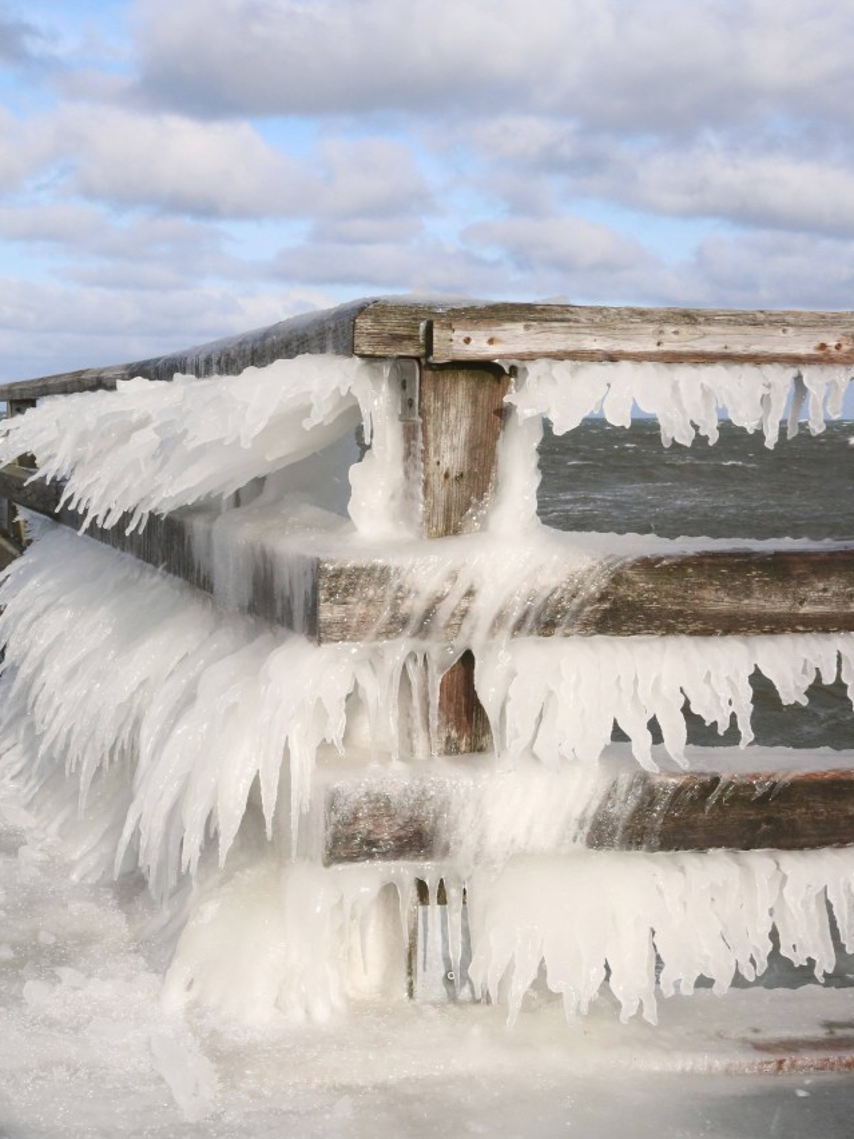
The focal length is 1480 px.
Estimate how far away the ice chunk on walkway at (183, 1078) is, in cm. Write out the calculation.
Opposite edges: (162, 1026), (211, 1114)
Actual size ≈ 14.8 cm
Size in pixels = sqrt((211 - 162)^2 + (1114 - 1026)^2) = 101 px
Depth = focal length * actual size / size in pixels = 1480 * 14.8 / 101 = 216.9 cm
